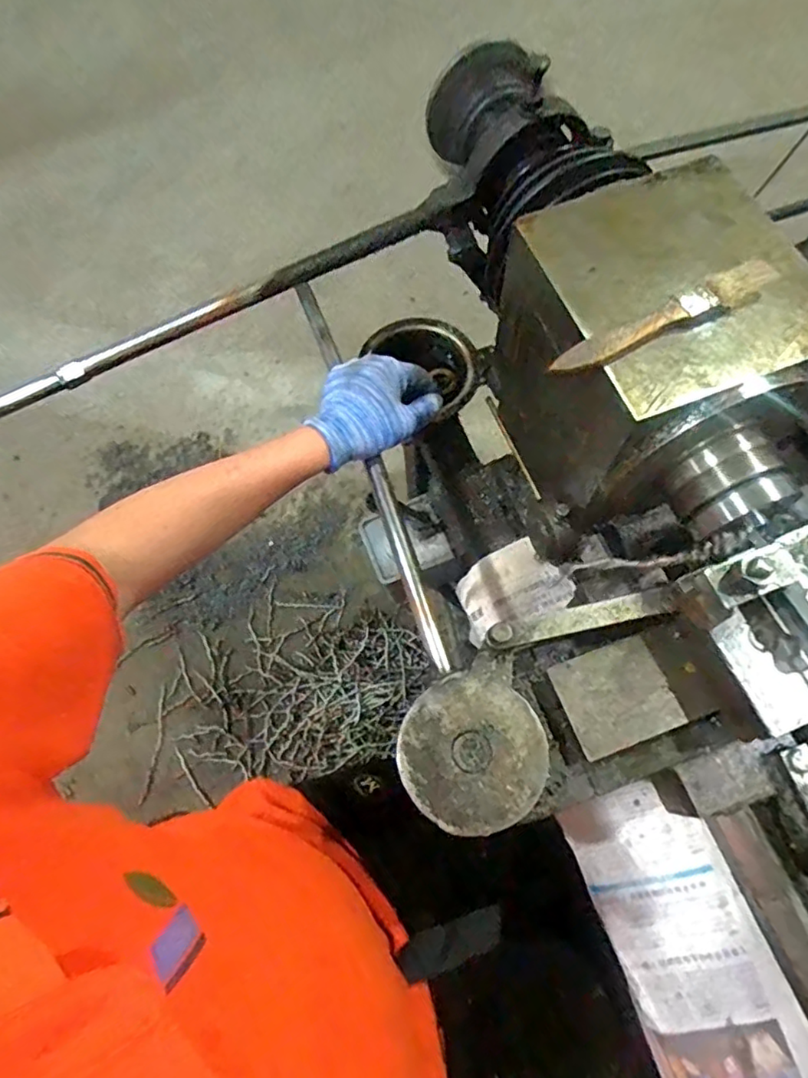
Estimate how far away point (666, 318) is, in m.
0.342
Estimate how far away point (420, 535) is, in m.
0.676
